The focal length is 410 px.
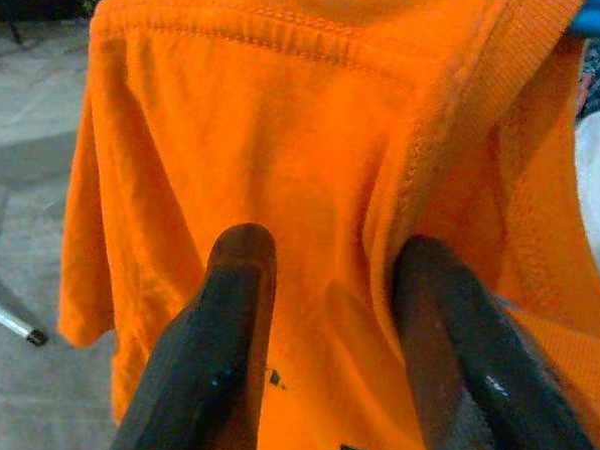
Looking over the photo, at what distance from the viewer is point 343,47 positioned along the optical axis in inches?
3.73

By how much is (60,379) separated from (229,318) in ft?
2.92

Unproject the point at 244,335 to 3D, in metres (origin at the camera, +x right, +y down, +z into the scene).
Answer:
(-0.008, 0.017, 0.061)

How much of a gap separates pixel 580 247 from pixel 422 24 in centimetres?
6.5

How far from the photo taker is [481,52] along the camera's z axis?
0.245 ft

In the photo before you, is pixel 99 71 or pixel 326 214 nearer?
pixel 326 214

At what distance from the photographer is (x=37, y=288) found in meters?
0.91

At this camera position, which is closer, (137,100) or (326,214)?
(326,214)

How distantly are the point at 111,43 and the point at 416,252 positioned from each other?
0.386 ft

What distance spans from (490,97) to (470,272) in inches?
1.34

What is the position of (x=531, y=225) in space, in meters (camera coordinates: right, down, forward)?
(0.056, 0.000, 0.096)

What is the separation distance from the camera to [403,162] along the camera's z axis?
3.18 inches

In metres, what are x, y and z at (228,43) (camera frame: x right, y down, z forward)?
(-0.019, -0.048, 0.109)

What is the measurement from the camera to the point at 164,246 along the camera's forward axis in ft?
0.57

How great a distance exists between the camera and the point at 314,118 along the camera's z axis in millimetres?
105

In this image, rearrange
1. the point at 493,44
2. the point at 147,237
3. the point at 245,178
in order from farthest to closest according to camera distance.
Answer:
the point at 147,237
the point at 245,178
the point at 493,44

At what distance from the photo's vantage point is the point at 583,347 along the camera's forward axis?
92mm

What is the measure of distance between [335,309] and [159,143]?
0.278 ft

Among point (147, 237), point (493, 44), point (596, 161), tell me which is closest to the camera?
point (493, 44)

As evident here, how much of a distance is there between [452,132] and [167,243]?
13.1cm

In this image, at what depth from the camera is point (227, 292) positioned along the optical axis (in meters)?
0.07

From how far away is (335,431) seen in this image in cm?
14.1
